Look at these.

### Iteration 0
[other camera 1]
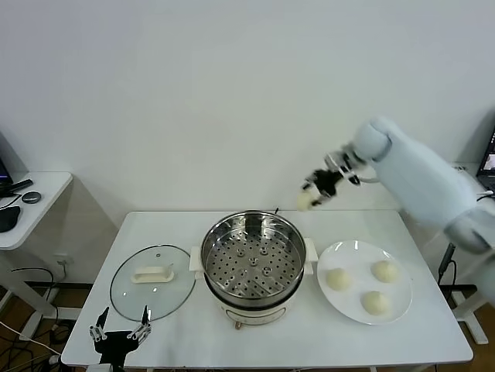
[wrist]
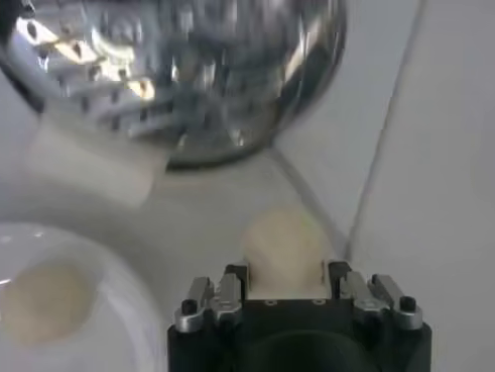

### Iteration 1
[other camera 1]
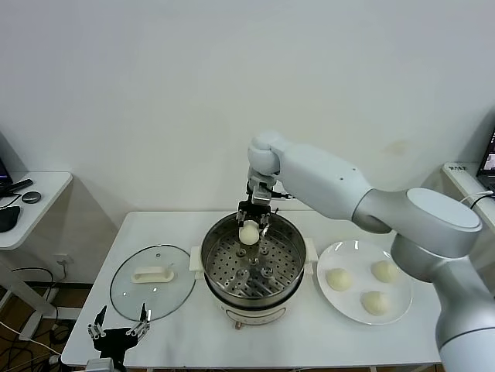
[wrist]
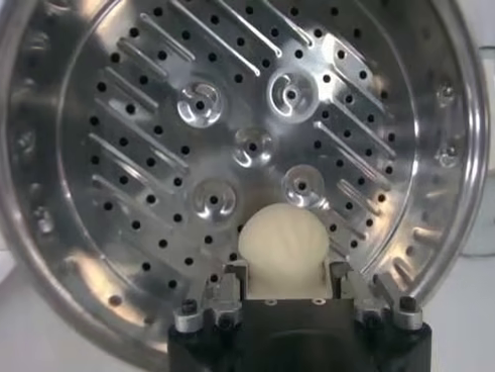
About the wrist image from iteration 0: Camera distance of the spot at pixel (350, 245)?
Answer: around 48.1 centimetres
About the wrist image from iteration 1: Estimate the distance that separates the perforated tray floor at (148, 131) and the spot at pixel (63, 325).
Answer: around 28.7 centimetres
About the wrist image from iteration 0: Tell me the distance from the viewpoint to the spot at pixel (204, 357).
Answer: around 13.1 centimetres
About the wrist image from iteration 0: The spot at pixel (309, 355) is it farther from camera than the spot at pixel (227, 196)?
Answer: no
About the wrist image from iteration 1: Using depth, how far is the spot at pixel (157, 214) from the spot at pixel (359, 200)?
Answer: around 16.5 centimetres
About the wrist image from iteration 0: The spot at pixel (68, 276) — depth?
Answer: around 36.5 centimetres
